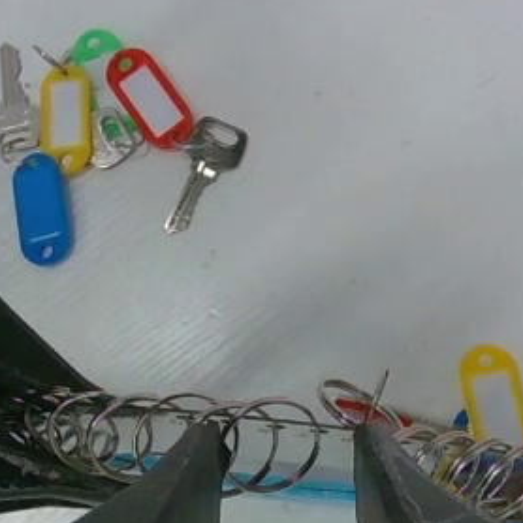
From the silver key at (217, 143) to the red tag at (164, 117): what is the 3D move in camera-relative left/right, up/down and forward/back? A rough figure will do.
Left 2 centimeters, then up 1 centimeter, then back 0 centimeters.
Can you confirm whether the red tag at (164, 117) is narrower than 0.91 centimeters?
No.
